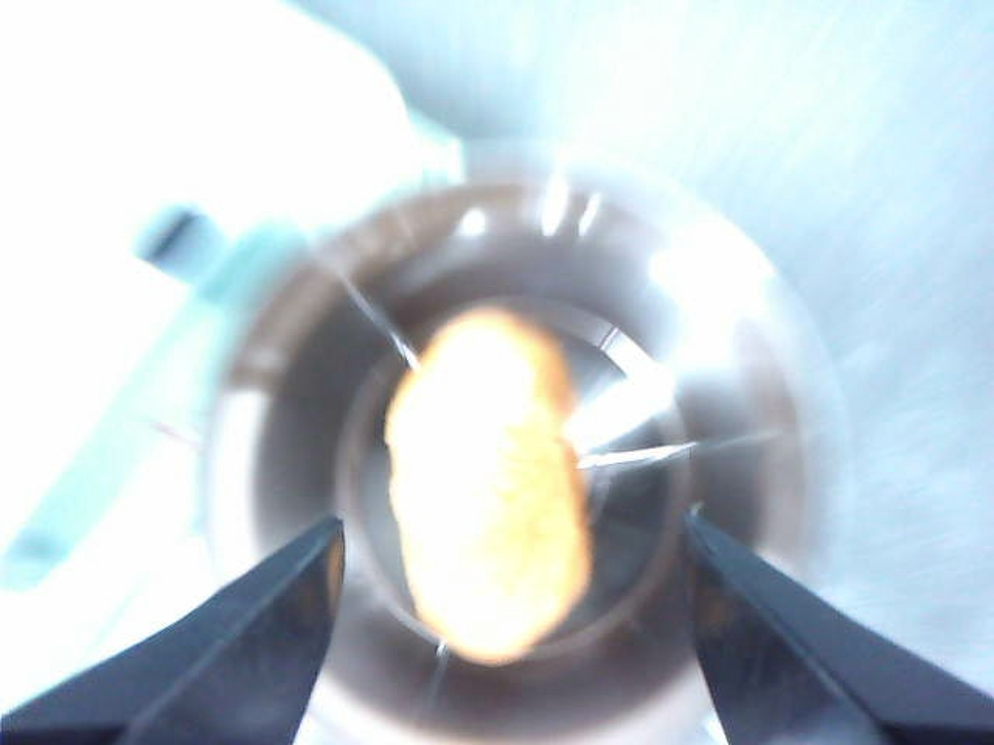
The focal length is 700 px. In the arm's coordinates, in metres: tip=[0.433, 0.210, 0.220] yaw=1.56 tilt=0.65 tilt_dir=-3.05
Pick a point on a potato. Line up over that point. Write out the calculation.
Potato: at (486, 481)
Where the gripper would land: (527, 547)
Error right in the picture ≈ -0.009 m
Error up in the picture ≈ 0.016 m
Picture right, in the arm's axes = (cos(yaw), sin(yaw)) = (cos(1.56), sin(1.56)) = (0.011, 1.000)
Picture up, in the arm's axes = (-sin(yaw), cos(yaw)) = (-1.000, 0.011)
Move = error right × picture right + error up × picture up = -0.009 × (0.011, 1.000) + 0.016 × (-1.000, 0.011) = (-0.016, -0.009) m
Target = tip + move = (0.433, 0.210) + (-0.016, -0.009) = (0.417, 0.201) m
Distance to move = √((-0.016)² + (-0.009)²) = 0.018 m
Lined up already (within 0.02 m)? 0.018 < 0.02, so yes
